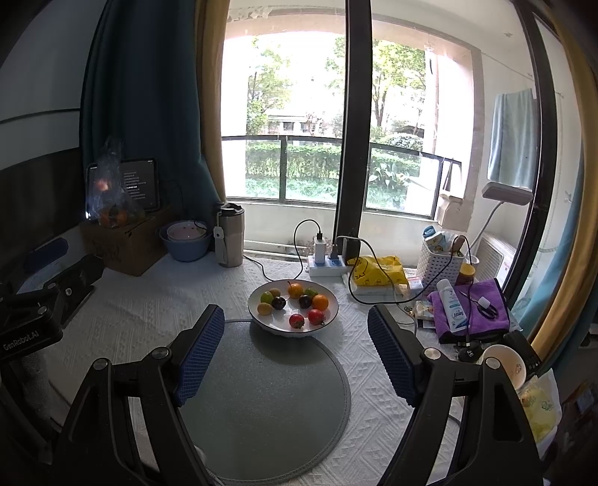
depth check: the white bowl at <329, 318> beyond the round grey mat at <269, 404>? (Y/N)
Y
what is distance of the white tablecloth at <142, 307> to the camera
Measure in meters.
0.419 meters
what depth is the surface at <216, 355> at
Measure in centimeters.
34.2 centimeters
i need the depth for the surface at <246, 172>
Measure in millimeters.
2110 millimeters
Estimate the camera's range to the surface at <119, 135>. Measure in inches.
20.3 inches
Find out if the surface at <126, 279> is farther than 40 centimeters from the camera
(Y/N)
Y
